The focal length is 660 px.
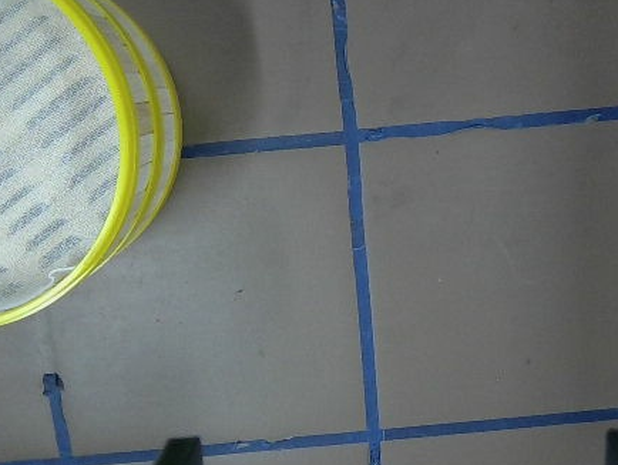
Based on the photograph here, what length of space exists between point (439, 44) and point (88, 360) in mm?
357

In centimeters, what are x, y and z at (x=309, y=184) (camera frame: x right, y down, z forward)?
(0.1, -3.5, 49.1)

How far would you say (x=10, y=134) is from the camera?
1.325ft

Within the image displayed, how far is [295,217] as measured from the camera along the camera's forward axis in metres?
0.50

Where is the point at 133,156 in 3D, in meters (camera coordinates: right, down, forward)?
(-0.096, -0.042, 0.367)

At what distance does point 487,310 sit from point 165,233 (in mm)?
252

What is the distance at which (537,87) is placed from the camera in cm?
46.8

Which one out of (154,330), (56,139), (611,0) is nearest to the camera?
(56,139)

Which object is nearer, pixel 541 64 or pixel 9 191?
pixel 9 191

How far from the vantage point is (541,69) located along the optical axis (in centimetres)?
46.5

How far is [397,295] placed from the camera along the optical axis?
508mm

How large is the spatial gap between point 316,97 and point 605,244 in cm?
24.5

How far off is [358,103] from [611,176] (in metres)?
0.20

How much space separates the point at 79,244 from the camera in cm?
41.6

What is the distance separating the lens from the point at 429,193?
0.49 m

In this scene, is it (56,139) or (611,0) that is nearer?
(56,139)

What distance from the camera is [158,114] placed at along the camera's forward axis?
1.369 ft

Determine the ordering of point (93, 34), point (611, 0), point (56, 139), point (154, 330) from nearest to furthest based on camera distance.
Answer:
point (93, 34)
point (56, 139)
point (611, 0)
point (154, 330)

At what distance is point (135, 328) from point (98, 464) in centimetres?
12.0

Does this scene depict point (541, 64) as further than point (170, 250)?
No

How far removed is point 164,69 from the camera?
459 mm

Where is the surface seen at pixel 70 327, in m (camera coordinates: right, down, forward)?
(-0.182, 0.072, 0.523)

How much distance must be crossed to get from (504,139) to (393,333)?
0.558ft
